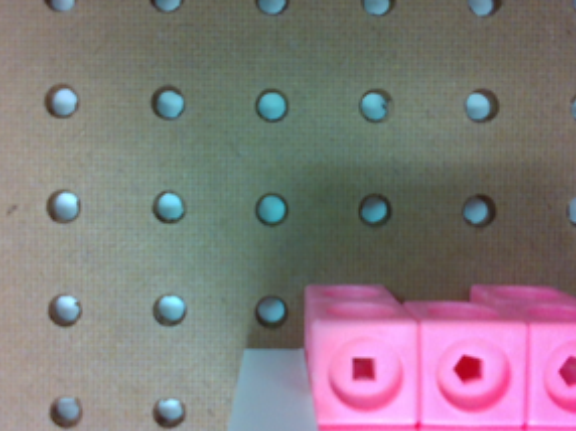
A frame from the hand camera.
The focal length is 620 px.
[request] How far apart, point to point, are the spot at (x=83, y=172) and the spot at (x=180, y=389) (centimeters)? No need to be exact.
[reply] 6 cm
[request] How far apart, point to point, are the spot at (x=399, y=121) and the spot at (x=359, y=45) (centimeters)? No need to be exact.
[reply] 2 cm
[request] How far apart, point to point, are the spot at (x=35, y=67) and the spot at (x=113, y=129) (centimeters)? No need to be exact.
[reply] 2 cm
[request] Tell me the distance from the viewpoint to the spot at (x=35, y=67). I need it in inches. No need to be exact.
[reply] 6 in
